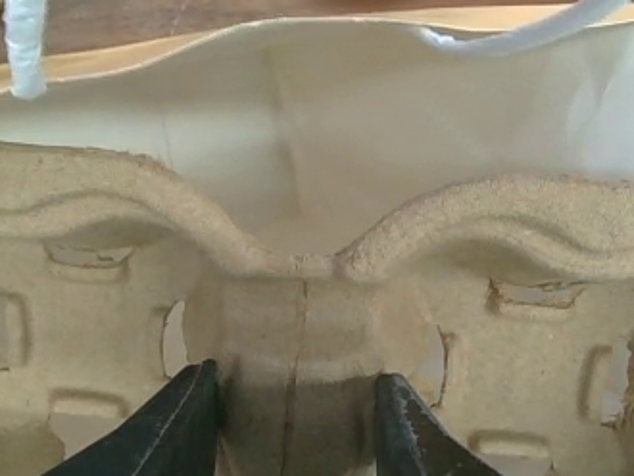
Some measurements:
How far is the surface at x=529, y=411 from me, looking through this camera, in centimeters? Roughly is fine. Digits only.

18

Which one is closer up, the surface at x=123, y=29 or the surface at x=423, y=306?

surface at x=423, y=306

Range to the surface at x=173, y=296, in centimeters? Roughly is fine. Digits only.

18

